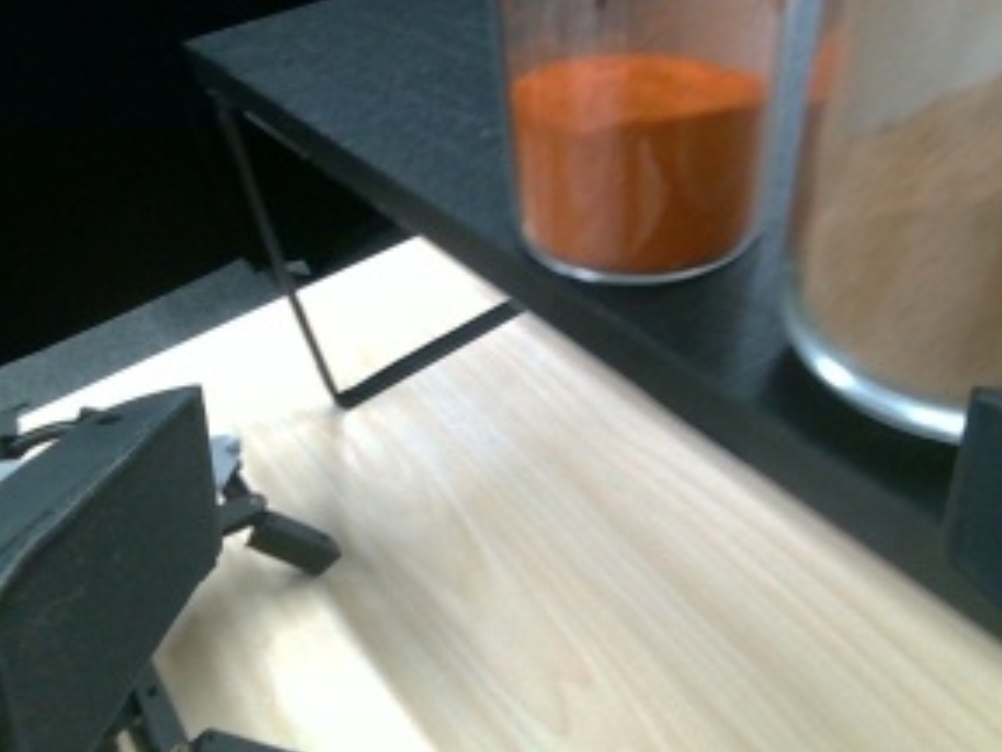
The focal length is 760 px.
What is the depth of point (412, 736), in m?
0.28
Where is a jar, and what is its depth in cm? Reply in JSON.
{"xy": [641, 22], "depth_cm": 13.8}
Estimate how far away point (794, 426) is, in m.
0.13
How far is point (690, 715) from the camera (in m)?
0.28
